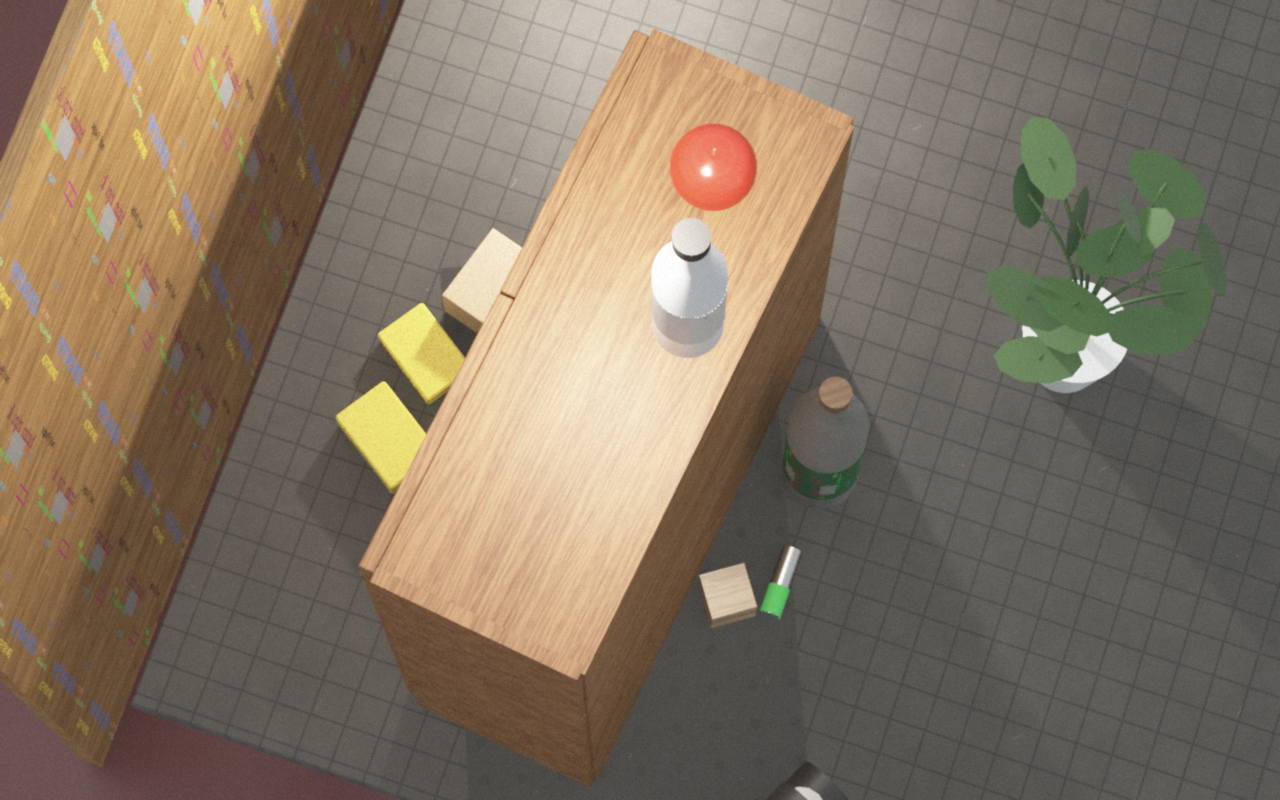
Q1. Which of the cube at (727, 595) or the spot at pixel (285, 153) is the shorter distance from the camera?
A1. cube at (727, 595)

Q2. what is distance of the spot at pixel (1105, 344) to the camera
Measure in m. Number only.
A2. 3.2

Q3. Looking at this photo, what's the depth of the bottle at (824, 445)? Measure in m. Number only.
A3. 3.1

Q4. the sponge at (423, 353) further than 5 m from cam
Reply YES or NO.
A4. NO

